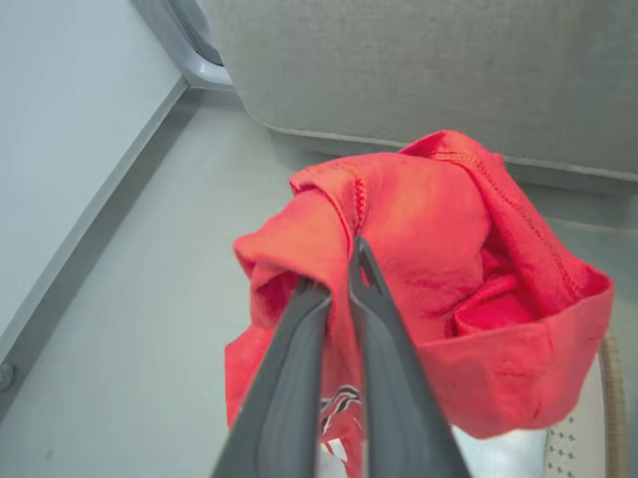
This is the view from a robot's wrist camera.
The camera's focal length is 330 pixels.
### From the camera, how far is the spot at pixel (143,109)? [millimeters] No need to be exact. Use a full sentence.
From the look of it, the spot at pixel (143,109) is 540 millimeters from the camera.

### Depth estimate for the spot at pixel (22,411), please. [millimeters] No need to be exact. Use a full sentence.
The distance between the lens and the spot at pixel (22,411) is 395 millimeters.

### Depth check: which is nearer the camera, the spot at pixel (274,55) or the spot at pixel (79,419)? Use a full sentence.
Between the spot at pixel (274,55) and the spot at pixel (79,419), the one more in the foreground is the spot at pixel (274,55).

### How far does the camera sit from the spot at pixel (392,137)? [millimeters] No need to be exact. Use a full sentence.
The spot at pixel (392,137) has a depth from the camera of 328 millimeters.

### the depth at the spot at pixel (170,332)? [millimeters] No need to be exact. Use a full sentence.
The spot at pixel (170,332) is at a depth of 407 millimeters.

### Give me the depth of the spot at pixel (23,71). [millimeters] No need to be exact. Use a full sentence.
The spot at pixel (23,71) is at a depth of 381 millimeters.

### Between the spot at pixel (22,411) and the spot at pixel (274,55), how far is it? [millimeters] No need to be exact. Use a full sentence.
The vector from the spot at pixel (274,55) to the spot at pixel (22,411) has a length of 510 millimeters.

